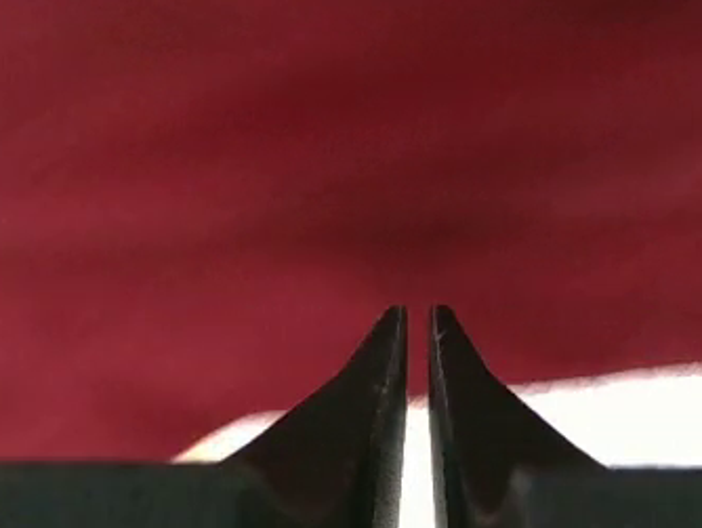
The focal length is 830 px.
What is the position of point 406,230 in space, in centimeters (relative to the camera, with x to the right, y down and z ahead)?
(1.2, -0.7, 16.9)

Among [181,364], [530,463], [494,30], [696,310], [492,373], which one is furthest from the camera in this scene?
[181,364]

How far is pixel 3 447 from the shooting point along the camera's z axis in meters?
0.240

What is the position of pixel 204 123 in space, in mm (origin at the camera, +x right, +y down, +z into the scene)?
(-28, -28, 164)

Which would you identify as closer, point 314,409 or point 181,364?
point 314,409

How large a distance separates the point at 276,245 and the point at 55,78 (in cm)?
5.5

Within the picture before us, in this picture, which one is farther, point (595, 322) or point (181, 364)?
point (181, 364)

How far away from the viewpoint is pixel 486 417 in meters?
0.093

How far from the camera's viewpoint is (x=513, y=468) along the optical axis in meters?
0.078

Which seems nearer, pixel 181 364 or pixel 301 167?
pixel 301 167

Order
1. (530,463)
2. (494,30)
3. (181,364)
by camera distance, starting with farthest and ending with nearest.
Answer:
(181,364), (494,30), (530,463)

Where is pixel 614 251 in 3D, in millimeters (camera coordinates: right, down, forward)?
(52, -2, 159)

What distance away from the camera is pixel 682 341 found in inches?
6.65

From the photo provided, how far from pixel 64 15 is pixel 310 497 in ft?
0.391

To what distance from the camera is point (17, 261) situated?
19.9 centimetres

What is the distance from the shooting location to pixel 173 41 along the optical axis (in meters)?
0.154

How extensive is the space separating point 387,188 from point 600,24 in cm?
5.2

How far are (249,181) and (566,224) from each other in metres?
0.064

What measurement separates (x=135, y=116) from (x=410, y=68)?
5.8 cm

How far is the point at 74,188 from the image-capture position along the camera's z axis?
0.595ft

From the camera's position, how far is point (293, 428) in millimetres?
93

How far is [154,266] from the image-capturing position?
0.629ft

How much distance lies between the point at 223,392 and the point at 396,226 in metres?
0.073
